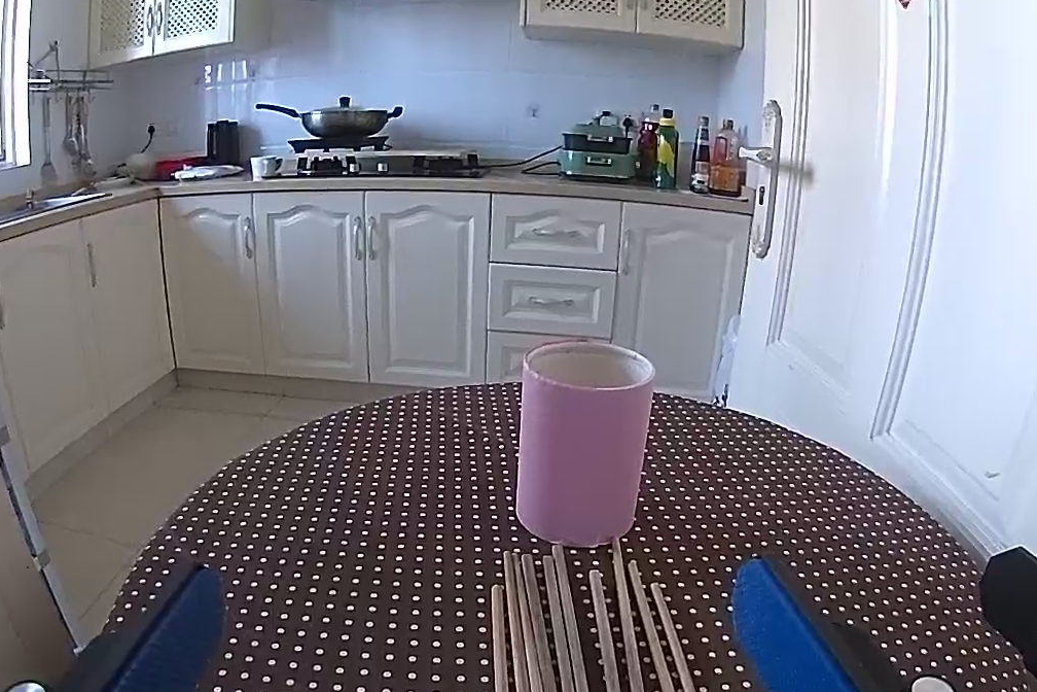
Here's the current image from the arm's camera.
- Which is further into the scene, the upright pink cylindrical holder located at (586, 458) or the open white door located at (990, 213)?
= open white door
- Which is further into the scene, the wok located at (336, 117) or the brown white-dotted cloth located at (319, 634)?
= wok
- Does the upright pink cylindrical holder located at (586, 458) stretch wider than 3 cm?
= yes
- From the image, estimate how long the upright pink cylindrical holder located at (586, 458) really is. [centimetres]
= 13.1
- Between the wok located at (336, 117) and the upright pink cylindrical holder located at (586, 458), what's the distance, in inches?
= 77.0
